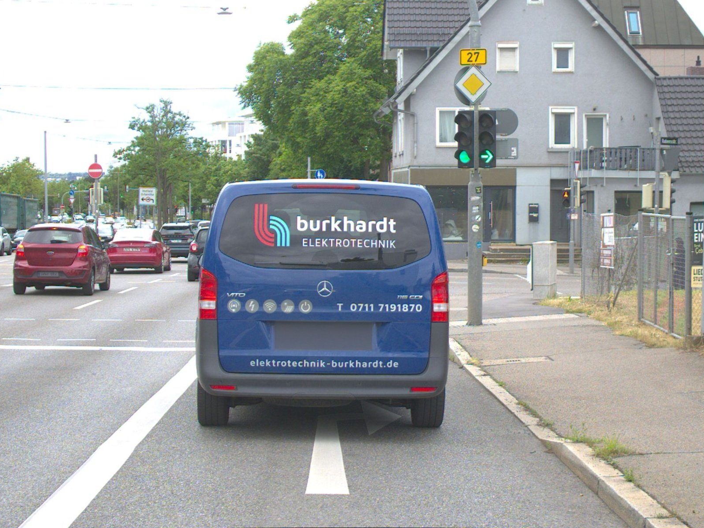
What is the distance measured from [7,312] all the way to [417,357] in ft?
54.8

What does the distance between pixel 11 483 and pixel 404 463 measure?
8.43 feet

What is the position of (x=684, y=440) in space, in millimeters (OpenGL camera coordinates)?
(2259, -1190, -10242)

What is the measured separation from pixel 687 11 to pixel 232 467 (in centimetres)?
7031

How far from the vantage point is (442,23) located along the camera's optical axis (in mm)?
61148

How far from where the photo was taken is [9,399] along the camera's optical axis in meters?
13.5

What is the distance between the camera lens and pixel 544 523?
314 inches

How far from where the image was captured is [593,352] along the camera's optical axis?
17.2 m

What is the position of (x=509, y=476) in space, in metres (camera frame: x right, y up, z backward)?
(0.98, -1.32, -9.39)

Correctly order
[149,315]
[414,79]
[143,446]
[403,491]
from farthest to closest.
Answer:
[414,79] → [149,315] → [143,446] → [403,491]

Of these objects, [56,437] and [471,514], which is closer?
[471,514]

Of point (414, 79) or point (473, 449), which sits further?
point (414, 79)

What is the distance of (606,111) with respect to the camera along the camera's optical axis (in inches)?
2285

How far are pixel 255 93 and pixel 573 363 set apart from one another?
62.0 m

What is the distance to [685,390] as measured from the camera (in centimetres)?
1340

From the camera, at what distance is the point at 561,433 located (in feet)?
37.1

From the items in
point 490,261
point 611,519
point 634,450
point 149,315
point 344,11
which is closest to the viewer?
point 611,519

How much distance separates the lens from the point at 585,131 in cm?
5816

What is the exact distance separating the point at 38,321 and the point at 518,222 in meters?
36.6

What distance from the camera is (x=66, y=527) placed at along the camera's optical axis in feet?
25.0

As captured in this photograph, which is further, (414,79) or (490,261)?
(414,79)

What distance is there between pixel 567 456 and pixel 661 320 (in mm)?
11872

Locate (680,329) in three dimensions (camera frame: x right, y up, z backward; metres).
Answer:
(4.20, -0.83, -19.28)
